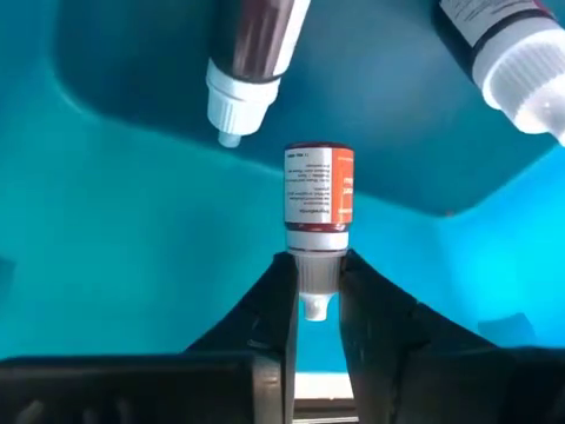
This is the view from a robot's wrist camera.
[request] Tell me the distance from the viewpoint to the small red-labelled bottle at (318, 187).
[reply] Estimated at 0.095 m.
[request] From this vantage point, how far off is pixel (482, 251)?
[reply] I'd estimate 0.173 m.
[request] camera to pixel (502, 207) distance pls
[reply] It's 0.168 m away.
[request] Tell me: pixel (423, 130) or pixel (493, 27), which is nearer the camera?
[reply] Pixel (493, 27) is nearer.
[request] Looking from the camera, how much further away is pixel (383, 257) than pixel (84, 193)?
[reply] Looks like 0.049 m.
